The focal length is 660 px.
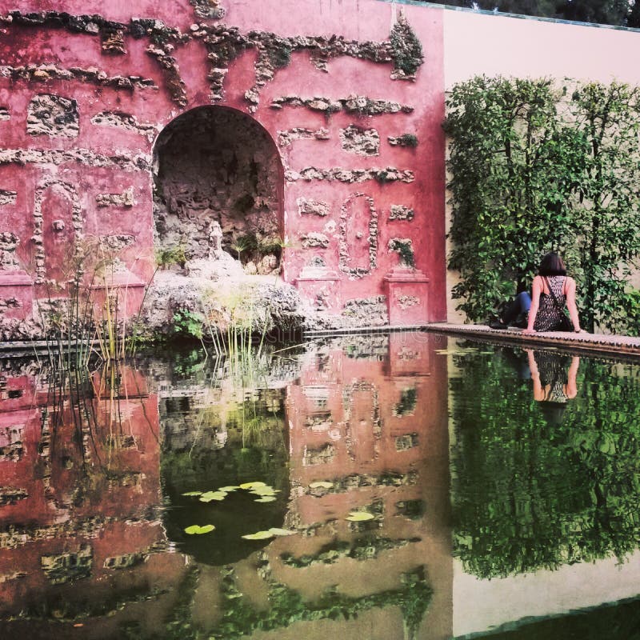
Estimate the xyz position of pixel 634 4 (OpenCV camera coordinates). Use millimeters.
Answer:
(8092, -8133, 17078)

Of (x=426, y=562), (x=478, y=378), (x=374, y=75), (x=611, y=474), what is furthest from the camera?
(x=374, y=75)

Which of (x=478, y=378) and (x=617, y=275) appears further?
(x=617, y=275)

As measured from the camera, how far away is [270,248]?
909cm

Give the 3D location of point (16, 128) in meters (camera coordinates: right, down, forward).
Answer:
(-3.47, -2.19, 7.57)

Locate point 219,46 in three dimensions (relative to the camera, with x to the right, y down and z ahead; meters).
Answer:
(-1.25, -3.41, 8.27)

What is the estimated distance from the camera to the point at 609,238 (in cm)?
909

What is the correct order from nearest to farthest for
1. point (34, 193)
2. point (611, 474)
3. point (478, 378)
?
point (611, 474)
point (478, 378)
point (34, 193)

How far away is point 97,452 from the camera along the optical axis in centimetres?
261

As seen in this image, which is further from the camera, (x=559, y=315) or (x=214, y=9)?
(x=214, y=9)

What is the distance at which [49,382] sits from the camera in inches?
179

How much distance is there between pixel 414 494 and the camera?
2.04m

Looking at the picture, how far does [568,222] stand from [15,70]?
7.04 m

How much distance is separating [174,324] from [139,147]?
7.49 feet

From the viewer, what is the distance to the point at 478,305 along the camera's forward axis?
906 cm

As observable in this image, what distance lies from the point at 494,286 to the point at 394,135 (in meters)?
2.48

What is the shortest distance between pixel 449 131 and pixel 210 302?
4382 millimetres

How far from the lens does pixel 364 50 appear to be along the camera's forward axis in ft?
29.3

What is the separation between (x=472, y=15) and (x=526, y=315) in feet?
16.0

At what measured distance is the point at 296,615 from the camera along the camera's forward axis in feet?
4.53

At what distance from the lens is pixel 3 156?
24.7 feet

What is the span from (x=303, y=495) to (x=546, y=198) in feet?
25.0

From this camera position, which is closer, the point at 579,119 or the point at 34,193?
the point at 34,193
